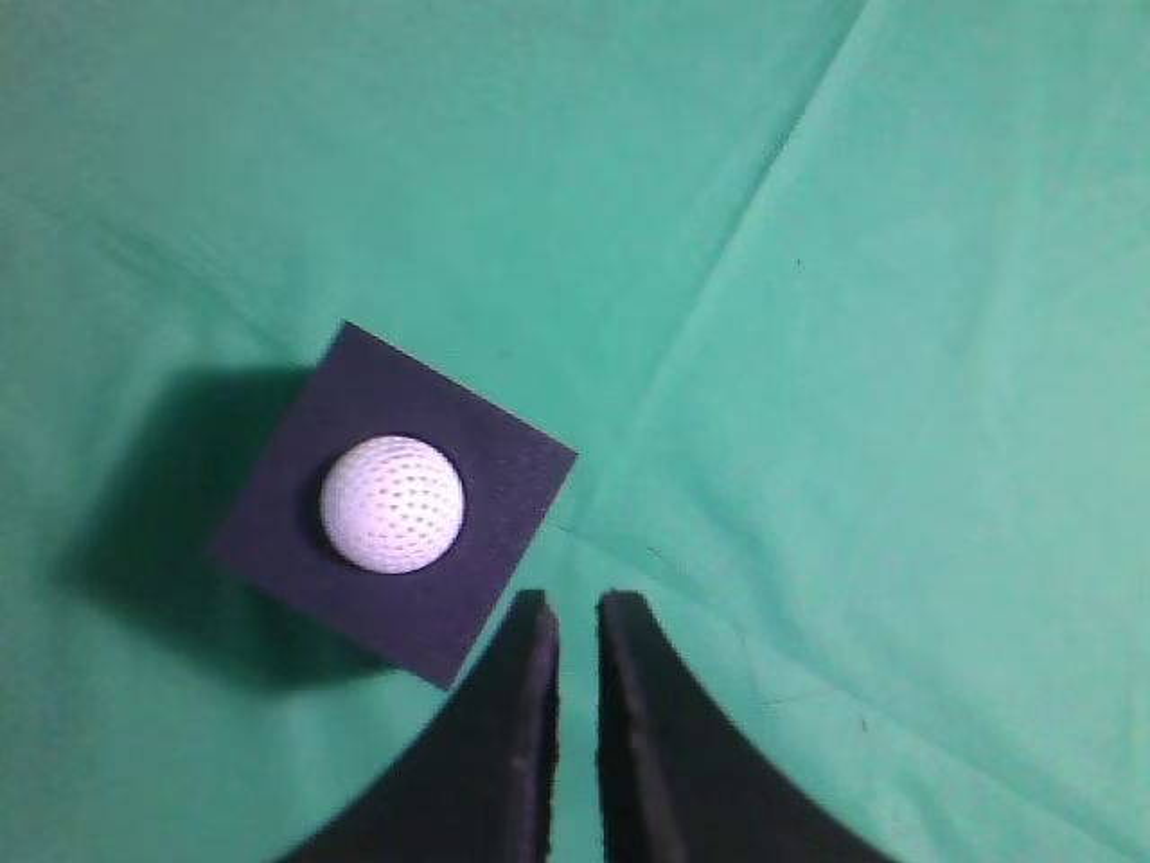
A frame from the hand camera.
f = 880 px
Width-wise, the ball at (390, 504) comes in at 4.2 cm.
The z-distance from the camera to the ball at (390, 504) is 25.3 cm.
